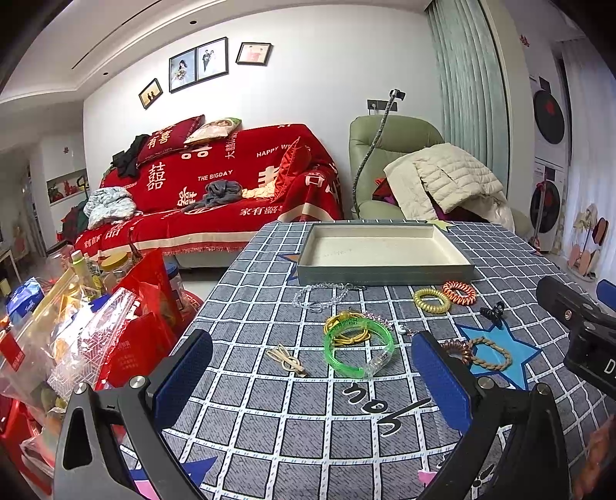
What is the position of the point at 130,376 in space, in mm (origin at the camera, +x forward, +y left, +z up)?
(291, 315, -198)

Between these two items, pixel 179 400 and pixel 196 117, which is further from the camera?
pixel 196 117

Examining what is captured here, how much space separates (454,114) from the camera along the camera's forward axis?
1.38m

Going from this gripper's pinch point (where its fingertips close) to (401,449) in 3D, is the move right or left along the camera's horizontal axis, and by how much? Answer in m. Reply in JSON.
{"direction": "right", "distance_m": 0.074}

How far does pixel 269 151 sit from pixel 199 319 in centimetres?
164.1

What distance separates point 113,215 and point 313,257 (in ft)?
6.83

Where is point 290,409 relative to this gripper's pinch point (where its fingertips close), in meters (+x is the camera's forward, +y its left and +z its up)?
(0.056, 0.018, -0.099)

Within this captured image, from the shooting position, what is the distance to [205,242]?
1.26m

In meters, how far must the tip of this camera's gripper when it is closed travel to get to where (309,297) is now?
0.22

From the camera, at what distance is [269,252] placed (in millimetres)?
498

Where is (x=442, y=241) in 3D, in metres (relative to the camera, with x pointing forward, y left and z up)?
(0.464, -0.288, 0.047)

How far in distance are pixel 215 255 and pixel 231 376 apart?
121.7 centimetres

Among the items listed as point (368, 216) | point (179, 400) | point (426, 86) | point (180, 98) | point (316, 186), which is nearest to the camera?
point (179, 400)

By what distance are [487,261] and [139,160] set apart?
2573mm

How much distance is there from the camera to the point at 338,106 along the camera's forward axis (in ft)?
5.48

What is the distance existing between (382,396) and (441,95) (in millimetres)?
2343

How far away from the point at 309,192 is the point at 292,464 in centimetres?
107.5

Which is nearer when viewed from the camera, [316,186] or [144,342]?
[144,342]

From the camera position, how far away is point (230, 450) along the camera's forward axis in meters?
0.15

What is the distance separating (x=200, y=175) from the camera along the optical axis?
1701mm

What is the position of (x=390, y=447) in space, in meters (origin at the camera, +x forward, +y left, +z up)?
(0.143, -0.065, -0.150)

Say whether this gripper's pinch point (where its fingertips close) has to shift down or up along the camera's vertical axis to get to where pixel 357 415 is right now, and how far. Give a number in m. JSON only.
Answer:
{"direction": "down", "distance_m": 0.100}

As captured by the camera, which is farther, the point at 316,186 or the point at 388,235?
the point at 316,186

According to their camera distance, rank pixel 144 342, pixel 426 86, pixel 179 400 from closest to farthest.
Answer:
1. pixel 179 400
2. pixel 144 342
3. pixel 426 86

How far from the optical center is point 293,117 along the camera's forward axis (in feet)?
5.72

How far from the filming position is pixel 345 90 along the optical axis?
1.60 metres

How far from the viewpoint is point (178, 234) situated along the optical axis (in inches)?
50.22
